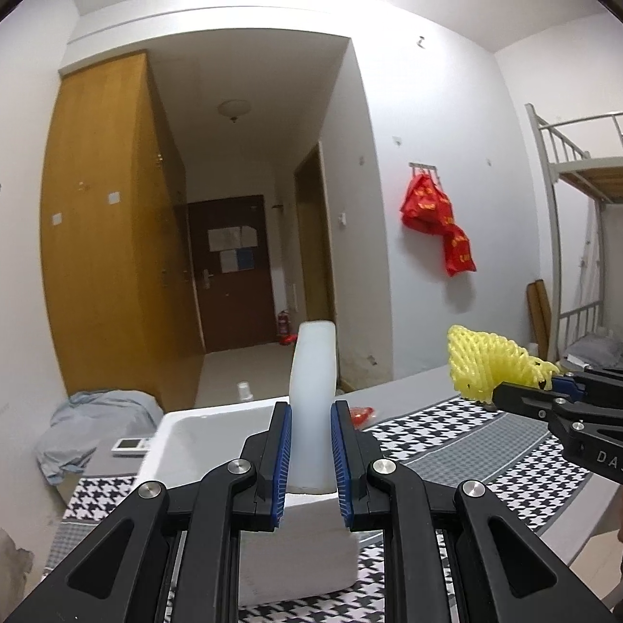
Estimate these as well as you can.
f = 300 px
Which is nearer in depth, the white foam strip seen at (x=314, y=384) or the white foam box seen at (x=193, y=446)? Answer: the white foam strip
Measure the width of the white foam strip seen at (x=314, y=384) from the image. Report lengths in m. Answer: 0.017 m
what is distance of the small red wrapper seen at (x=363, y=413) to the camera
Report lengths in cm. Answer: 54.2 cm
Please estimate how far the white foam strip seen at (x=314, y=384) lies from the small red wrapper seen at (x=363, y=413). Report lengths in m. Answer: 0.442 m
